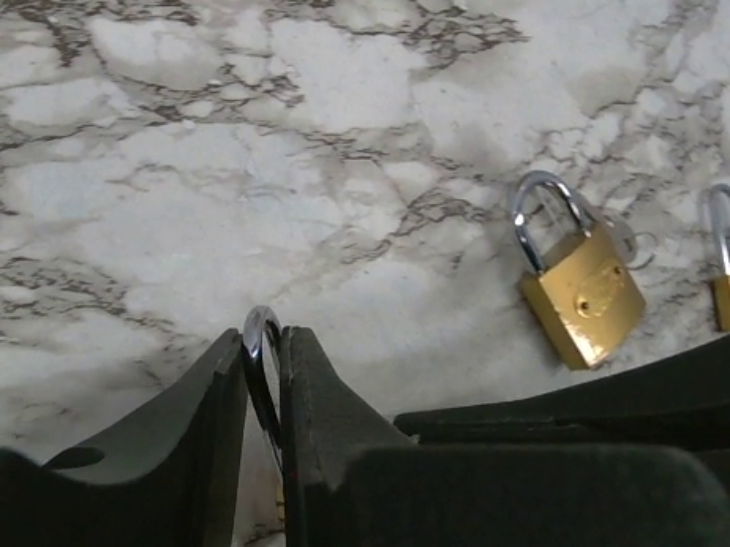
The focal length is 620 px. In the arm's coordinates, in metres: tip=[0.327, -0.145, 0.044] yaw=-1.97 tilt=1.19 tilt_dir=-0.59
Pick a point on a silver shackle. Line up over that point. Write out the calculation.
Silver shackle: at (534, 177)
Where the gripper would land: (219, 356)
Offset right in the picture ≈ 0.118 m
Offset up in the picture ≈ 0.071 m
Picture right, in the arm's axes = (cos(yaw), sin(yaw)) = (cos(-1.97), sin(-1.97)) = (-0.389, -0.921)
Picture up, in the arm's axes = (-sin(yaw), cos(yaw)) = (0.921, -0.389)
Move = offset right × picture right + offset up × picture up = 0.118 × (-0.389, -0.921) + 0.071 × (0.921, -0.389) = (0.019, -0.136) m
Target = tip + move = (0.327, -0.145) + (0.019, -0.136) = (0.346, -0.281) m
Distance to move = √(0.019² + (-0.136)²) = 0.137 m
Already lined up (within 0.02 m)? 0.137 ≥ 0.02, so no
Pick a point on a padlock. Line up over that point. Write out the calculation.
Padlock: at (588, 302)
Where the gripper would land: (219, 356)
Offset right in the picture ≈ 0.136 m
Offset up in the picture ≈ 0.025 m
Picture right, in the arm's axes = (cos(yaw), sin(yaw)) = (cos(-1.97), sin(-1.97)) = (-0.389, -0.921)
Picture up, in the arm's axes = (-sin(yaw), cos(yaw)) = (0.921, -0.389)
Move = offset right × picture right + offset up × picture up = 0.136 × (-0.389, -0.921) + 0.025 × (0.921, -0.389) = (-0.030, -0.135) m
Target = tip + move = (0.327, -0.145) + (-0.030, -0.135) = (0.297, -0.280) m
Distance to move = √((-0.030)² + (-0.135)²) = 0.138 m
Already lined up (within 0.02 m)? 0.138 ≥ 0.02, so no
